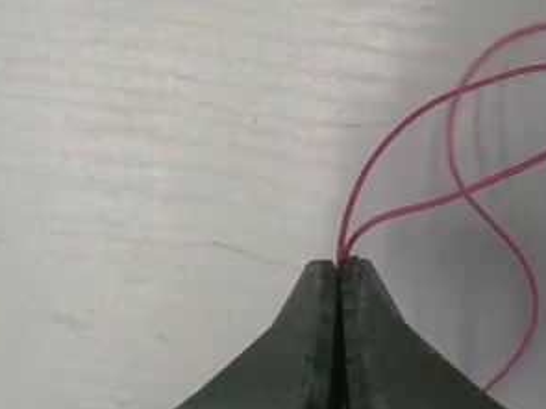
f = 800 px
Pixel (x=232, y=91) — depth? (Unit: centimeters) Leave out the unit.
16.8
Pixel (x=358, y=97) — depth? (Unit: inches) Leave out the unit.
6.3
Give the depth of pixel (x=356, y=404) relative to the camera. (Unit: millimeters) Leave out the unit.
82
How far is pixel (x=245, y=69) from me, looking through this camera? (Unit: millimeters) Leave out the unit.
166
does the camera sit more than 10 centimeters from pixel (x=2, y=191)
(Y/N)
Y
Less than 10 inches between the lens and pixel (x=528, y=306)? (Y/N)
Y
